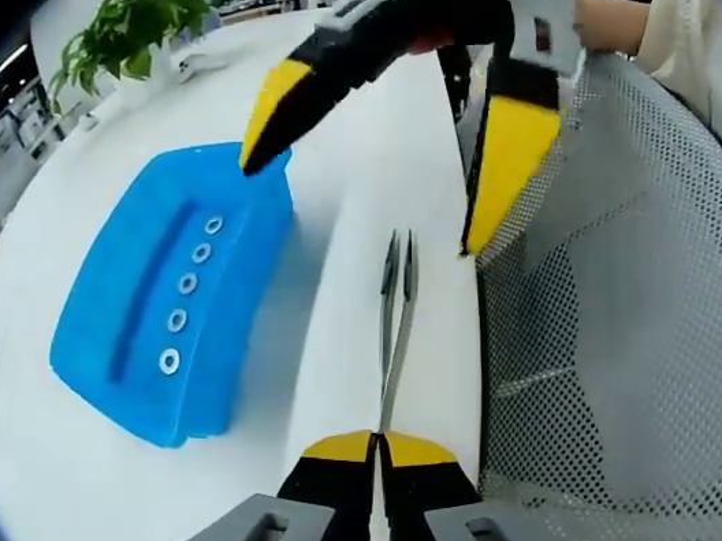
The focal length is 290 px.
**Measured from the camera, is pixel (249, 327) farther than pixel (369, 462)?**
yes

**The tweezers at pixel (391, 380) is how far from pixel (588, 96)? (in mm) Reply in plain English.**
The actual distance between pixel (588, 96) and the tweezers at pixel (391, 380) is close to 250 mm.

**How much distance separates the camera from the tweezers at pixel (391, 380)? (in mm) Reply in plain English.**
The camera sees the tweezers at pixel (391, 380) at a depth of 136 mm.

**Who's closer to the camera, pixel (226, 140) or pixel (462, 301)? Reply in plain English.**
Comparing how far pixel (226, 140) and pixel (462, 301) are from the camera, the nearer is pixel (462, 301).

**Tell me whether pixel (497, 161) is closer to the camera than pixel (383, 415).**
yes

